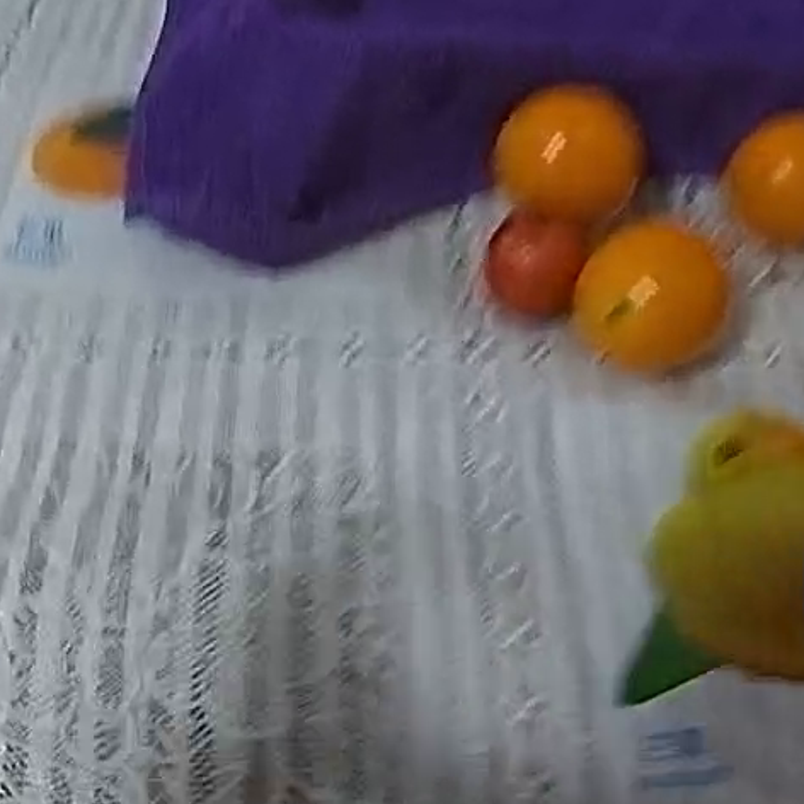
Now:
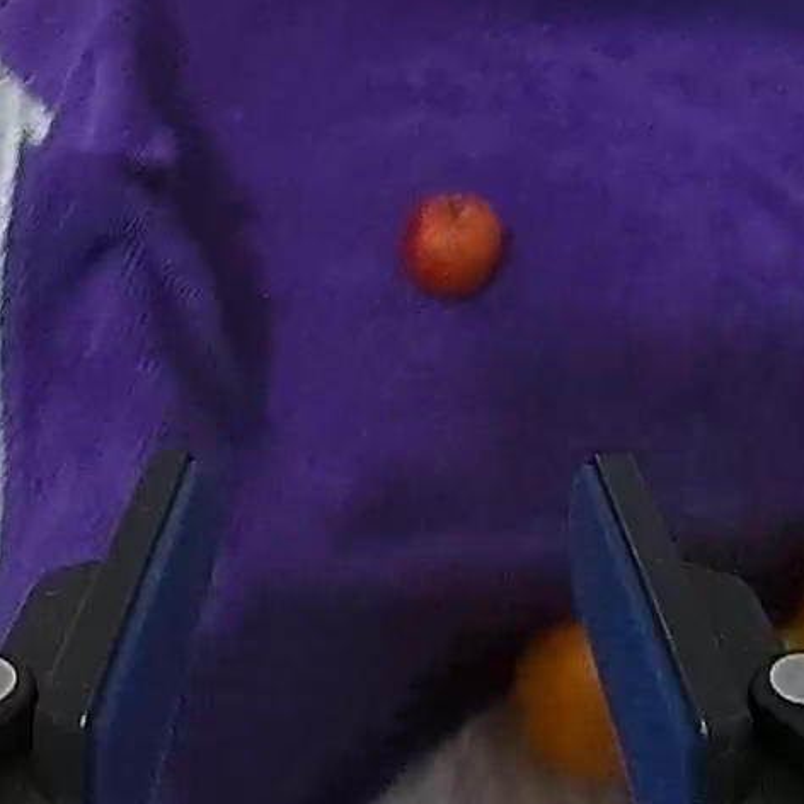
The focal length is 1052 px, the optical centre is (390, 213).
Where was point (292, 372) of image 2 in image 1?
[380, 4]
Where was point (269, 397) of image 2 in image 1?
[361, 14]
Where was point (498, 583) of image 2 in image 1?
[476, 55]
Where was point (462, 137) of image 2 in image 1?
out of view
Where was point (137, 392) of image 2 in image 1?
out of view
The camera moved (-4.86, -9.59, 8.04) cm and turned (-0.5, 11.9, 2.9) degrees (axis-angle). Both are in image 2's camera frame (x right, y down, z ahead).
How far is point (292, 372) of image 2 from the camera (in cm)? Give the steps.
Same point in image 1: (380, 4)
Lens distortion: small
With the camera's turn undone = (380, 4) rotated by (0.5, -11.9, -2.9) degrees = (146, -5)
Disparity in y = -5 − 372 = -377 px
Pixels from centre = -5 − 213 = -218 px
Depth = (focal length × move down − pixels from centre × move ahead) ÷ disparity = (1052 × (-9.59) − (-218) × 8.04) ÷ (-377) = (-10088.68 − (-1752.72)) ÷ (-377) = -8335.96 ÷ (-377) = 22.1 cm
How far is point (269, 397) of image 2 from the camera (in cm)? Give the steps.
Same point in image 1: (361, 14)
Lens distortion: small
With the camera's turn undone = (361, 14) rotated by (0.5, -11.9, -2.9) degrees = (127, 6)
Disparity in y = 6 − 397 = -391 px
Pixels from centre = 6 − 213 = -207 px
Depth = (focal length × move down − pixels from centre × move ahead) ÷ disparity = (1052 × (-9.59) − (-207) × 8.04) ÷ (-391) = (-10088.68 − (-1664.28)) ÷ (-391) = -8424.4 ÷ (-391) = 21.5 cm
